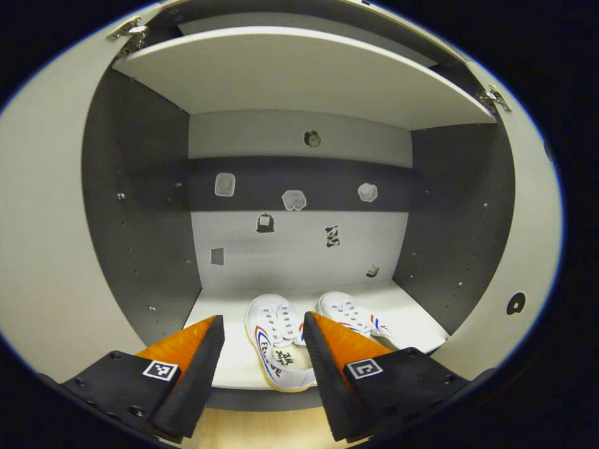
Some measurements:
1. In this picture, how far from the camera is the surface at column 301, row 207? Report lengths in centimeters.
40.2
2. In this picture, how far from the camera is the surface at column 203, row 80? Report lengths in centimeters.
18.0
3. In this picture, how far from the camera is the surface at column 282, row 315? Report lengths in centimeters.
30.7
4. In this picture, how far from the camera is the surface at column 318, row 369? Report lengths in centimeters.
8.8
5. In this picture, how far from the camera is the surface at column 185, row 204? Report lengths in centimeters.
33.1
6. In this picture, how far from the camera is the surface at column 380, row 274? Report lengths in centimeters.
49.3
